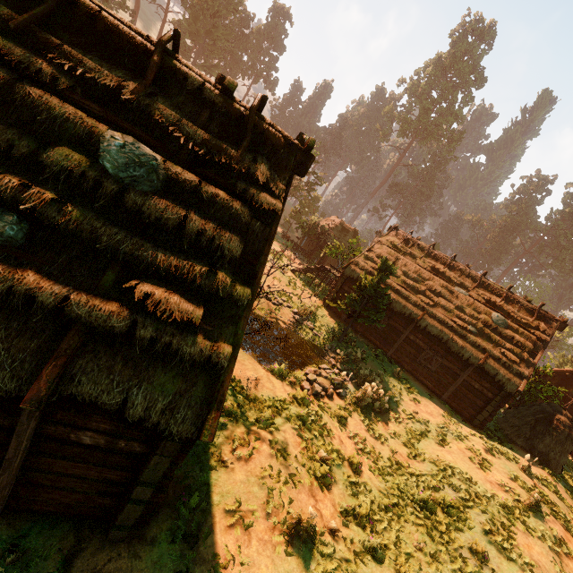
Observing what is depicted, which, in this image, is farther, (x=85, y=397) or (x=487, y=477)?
(x=487, y=477)

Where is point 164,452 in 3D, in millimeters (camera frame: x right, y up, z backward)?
(-1906, -2590, -4469)

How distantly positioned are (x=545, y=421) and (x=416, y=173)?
6557 cm

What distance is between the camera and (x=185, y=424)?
4207 millimetres

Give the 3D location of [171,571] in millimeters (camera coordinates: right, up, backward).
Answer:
(-2082, -5159, -5184)

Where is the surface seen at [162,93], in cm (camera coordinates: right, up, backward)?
(-238, 371, -550)

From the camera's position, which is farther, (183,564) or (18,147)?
(183,564)

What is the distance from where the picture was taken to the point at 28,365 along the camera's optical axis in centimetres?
342

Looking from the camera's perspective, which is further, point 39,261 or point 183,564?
point 183,564

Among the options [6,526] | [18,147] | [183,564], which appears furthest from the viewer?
[183,564]

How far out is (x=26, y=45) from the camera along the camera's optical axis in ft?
14.4

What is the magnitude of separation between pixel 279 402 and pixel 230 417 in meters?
2.51

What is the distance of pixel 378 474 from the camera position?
10102 mm

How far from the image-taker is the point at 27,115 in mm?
4176

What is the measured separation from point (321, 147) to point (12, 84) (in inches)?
2731

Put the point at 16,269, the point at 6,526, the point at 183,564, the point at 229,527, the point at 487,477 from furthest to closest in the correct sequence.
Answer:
1. the point at 487,477
2. the point at 229,527
3. the point at 183,564
4. the point at 6,526
5. the point at 16,269

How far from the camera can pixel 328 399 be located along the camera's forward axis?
43.4 ft

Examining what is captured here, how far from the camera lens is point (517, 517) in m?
9.45

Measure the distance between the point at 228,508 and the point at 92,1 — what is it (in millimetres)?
10586

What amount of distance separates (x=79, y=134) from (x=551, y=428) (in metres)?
23.2

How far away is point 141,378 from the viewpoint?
3.95 metres

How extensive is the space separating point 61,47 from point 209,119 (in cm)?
249

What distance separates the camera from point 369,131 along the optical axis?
73.1 meters
